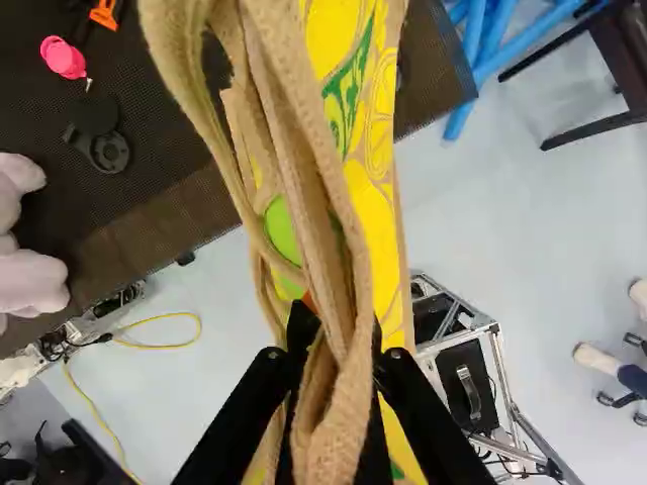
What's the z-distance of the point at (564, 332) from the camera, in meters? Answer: Its depth is about 1.232 m.
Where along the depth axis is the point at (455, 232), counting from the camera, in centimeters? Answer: That's 111.8 cm.
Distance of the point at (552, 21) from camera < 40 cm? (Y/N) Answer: N
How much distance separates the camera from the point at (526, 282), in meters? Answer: It's 1.171 m away.
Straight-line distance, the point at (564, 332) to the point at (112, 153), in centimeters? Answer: roughly 188.4 cm
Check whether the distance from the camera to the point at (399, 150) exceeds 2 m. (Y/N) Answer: N
